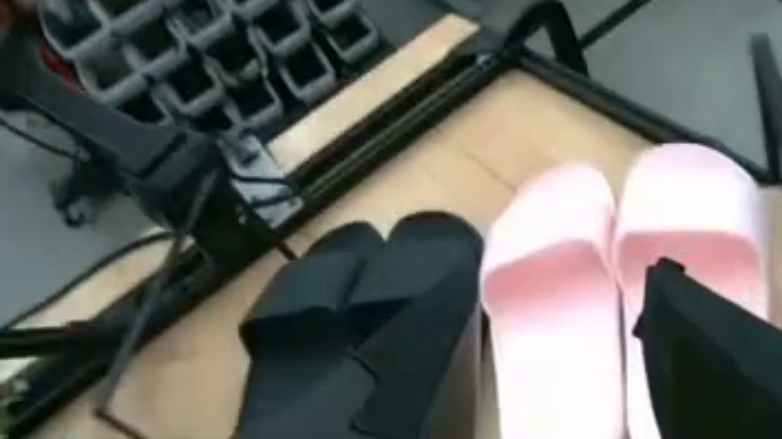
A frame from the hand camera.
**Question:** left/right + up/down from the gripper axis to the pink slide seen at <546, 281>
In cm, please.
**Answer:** It's 2.8 centimetres to the right and 18.8 centimetres down.

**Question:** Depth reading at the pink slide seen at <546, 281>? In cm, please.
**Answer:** The depth is 49.5 centimetres.

